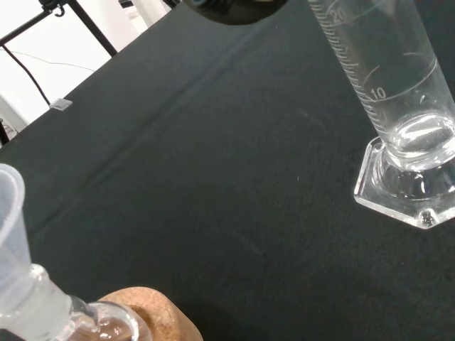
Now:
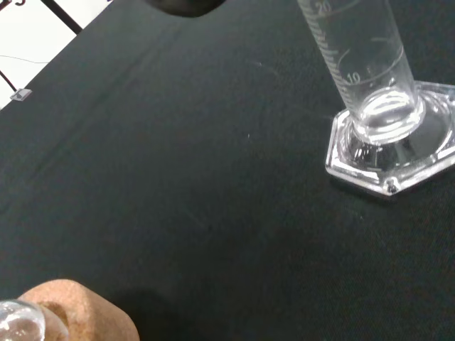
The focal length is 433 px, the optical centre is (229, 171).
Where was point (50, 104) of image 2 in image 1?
[94, 118]
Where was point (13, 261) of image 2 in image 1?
[70, 264]
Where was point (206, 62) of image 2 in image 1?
[253, 103]
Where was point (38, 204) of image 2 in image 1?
[91, 213]
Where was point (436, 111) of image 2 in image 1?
out of view
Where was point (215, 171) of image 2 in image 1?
[267, 205]
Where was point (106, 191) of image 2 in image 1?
[160, 210]
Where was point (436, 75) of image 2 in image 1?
out of view
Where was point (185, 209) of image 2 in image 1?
[240, 236]
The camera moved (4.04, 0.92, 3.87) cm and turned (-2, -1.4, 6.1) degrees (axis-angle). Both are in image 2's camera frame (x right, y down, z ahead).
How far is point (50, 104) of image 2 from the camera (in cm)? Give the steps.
Same point in image 1: (94, 118)
Lens distortion: small
With the camera's turn undone = (94, 118) rotated by (2, 1.4, -6.1) degrees = (99, 117)
Disparity in x = 99 - 50 = 49 px
Pixels from centre = 99 - 229 = -130 px
Depth = (focal length * move right - pixels from centre * move ahead) / disparity = (433 * 4.04 - (-130) * 3.87) / 49 = (1749.32 - (-503.1)) / 49 = 2252.42 / 49 = 46.0 cm
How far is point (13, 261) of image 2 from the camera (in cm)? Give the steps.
Same point in image 1: (70, 264)
Lens distortion: small
With the camera's turn undone = (70, 264) rotated by (2, 1.4, -6.1) degrees = (93, 263)
Disparity in x = 93 - 13 = 80 px
Pixels from centre = 93 - 229 = -136 px
Depth = (focal length * move right - pixels from centre * move ahead) / disparity = (433 * 4.04 - (-136) * 3.87) / 80 = (1749.32 - (-526.32)) / 80 = 2275.64 / 80 = 28.4 cm
